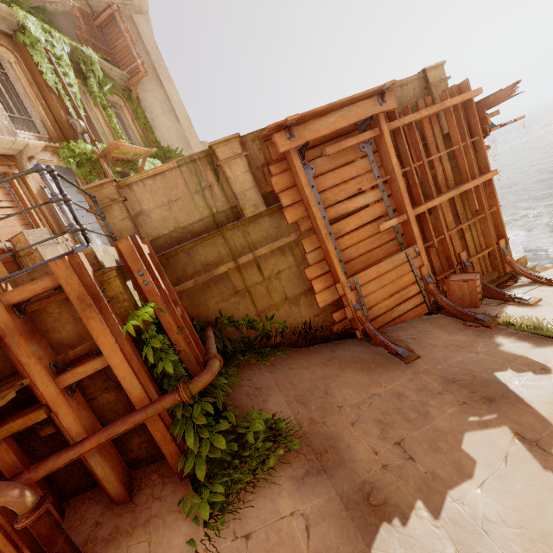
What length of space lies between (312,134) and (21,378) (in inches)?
215

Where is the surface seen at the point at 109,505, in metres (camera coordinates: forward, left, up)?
(3.18, 1.93, -2.64)

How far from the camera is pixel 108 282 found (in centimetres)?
321

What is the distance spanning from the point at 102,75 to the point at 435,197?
15246mm

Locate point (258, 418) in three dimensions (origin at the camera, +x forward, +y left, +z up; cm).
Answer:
(393, 25, -202)

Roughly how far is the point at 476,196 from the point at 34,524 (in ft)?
30.0

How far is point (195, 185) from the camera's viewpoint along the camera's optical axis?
5.25 meters

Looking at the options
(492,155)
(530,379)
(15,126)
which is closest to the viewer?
(530,379)

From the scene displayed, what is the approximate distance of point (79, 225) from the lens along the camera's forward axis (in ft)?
10.8

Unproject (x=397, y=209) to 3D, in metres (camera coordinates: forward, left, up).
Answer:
(6.18, -2.69, 1.50)

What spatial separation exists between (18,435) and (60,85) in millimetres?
12355

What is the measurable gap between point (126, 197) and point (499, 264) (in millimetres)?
8602

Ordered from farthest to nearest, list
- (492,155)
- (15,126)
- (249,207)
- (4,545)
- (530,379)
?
(492,155)
(15,126)
(249,207)
(530,379)
(4,545)

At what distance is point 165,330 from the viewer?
3477 mm

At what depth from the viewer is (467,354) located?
455 cm

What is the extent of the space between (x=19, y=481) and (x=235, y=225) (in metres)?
4.40

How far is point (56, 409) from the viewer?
2.91 m

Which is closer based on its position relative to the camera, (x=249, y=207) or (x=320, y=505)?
(x=320, y=505)

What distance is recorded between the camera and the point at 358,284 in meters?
5.77

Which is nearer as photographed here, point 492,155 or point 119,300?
point 119,300

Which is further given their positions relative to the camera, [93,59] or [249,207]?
[93,59]

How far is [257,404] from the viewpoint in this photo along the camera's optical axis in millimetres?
4289

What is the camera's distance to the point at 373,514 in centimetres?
270
